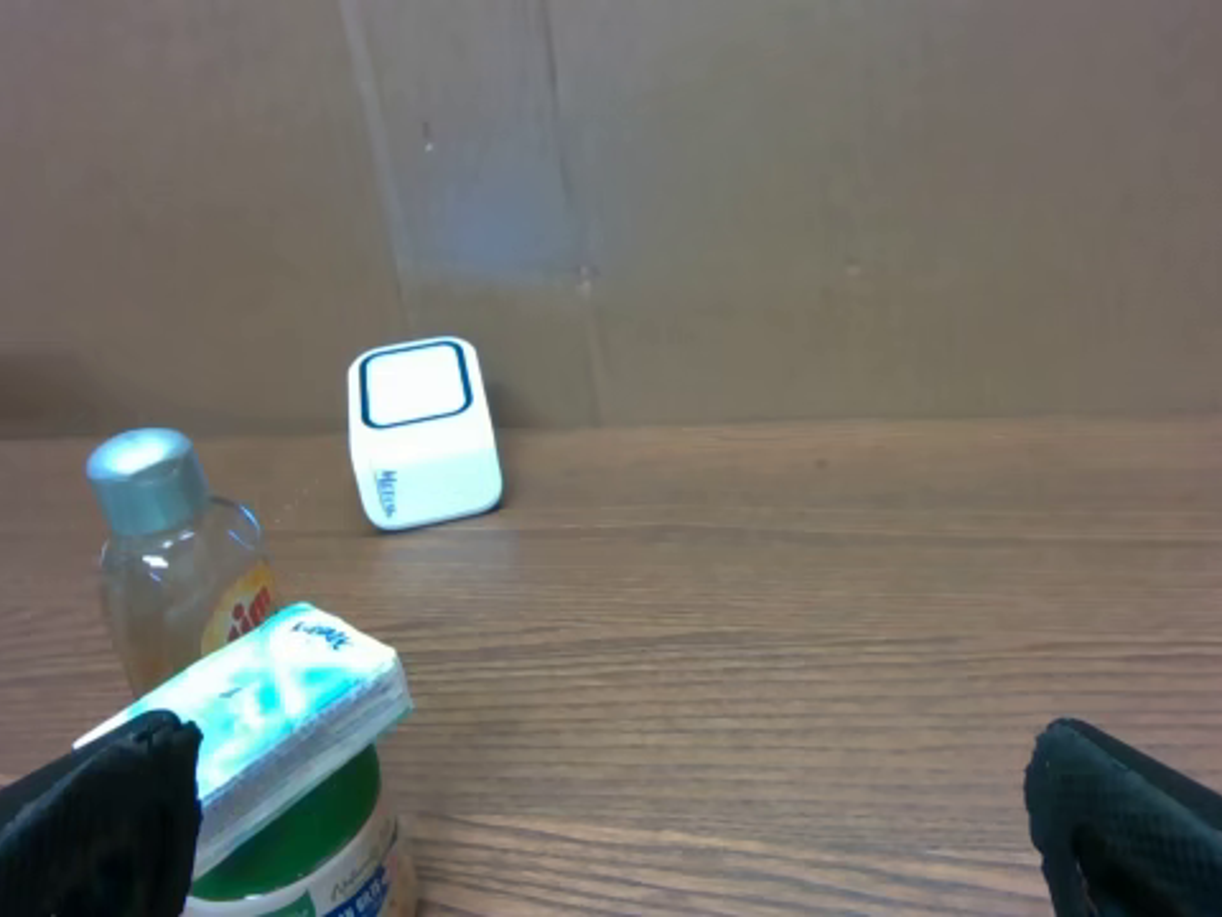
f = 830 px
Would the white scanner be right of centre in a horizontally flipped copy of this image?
yes

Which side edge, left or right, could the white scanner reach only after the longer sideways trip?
right

